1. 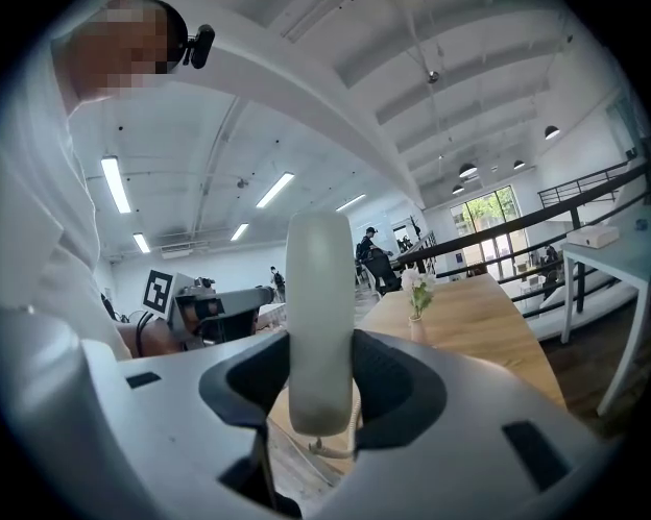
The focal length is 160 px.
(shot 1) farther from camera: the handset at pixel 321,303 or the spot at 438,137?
the spot at 438,137

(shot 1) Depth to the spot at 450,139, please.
3.10 metres

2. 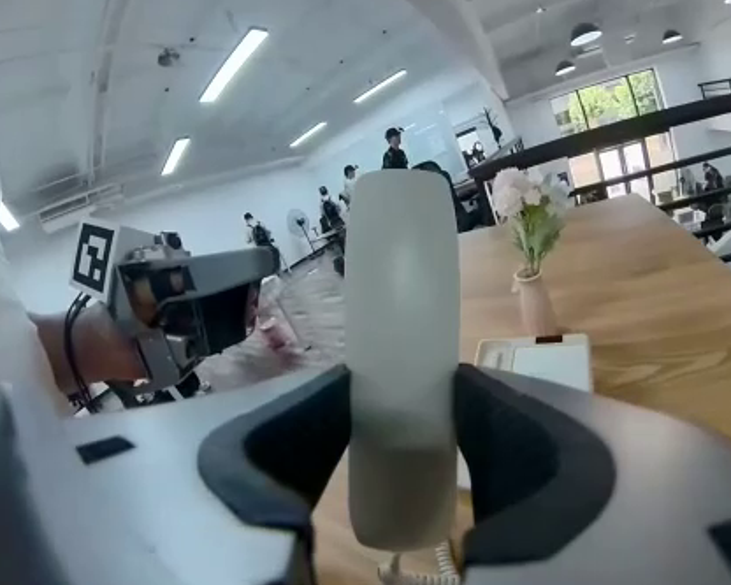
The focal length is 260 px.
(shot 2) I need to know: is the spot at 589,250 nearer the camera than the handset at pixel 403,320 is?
no

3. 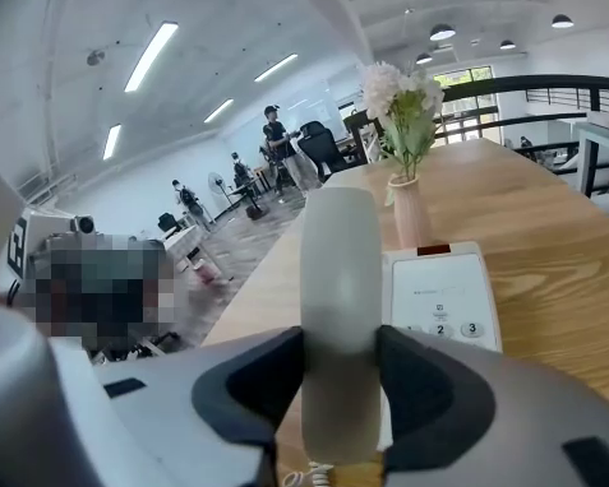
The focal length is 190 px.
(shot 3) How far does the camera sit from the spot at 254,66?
3.88 metres

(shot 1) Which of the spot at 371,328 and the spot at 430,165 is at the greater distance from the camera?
the spot at 430,165

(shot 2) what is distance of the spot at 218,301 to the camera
0.23 metres

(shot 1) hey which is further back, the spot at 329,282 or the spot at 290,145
the spot at 290,145

